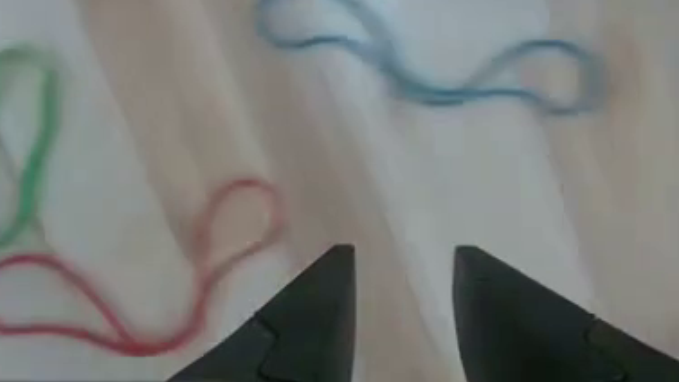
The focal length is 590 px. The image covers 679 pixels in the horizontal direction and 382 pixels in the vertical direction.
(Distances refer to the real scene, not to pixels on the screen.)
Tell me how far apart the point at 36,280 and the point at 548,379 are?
21.4cm

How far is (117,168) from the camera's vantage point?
22.7 cm

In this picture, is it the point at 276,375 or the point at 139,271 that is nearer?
the point at 276,375

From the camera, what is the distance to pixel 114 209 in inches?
8.99

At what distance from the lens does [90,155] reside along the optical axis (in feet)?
0.740

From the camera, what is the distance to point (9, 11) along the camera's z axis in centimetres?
21.7

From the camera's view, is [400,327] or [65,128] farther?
[400,327]

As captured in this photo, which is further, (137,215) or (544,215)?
(544,215)

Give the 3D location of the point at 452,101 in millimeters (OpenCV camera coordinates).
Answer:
(47, -37, 241)

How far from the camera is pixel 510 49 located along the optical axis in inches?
9.52

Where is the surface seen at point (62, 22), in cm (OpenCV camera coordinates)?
(-10.6, -6.4, 22.0)

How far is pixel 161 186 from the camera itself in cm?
23.0

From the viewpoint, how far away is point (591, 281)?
255 millimetres

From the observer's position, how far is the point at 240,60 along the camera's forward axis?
229mm

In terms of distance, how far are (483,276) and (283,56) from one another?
0.161 meters

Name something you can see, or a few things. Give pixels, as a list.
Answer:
- red band (146, 345)

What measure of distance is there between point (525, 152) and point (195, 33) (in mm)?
144

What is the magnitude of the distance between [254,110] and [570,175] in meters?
0.137
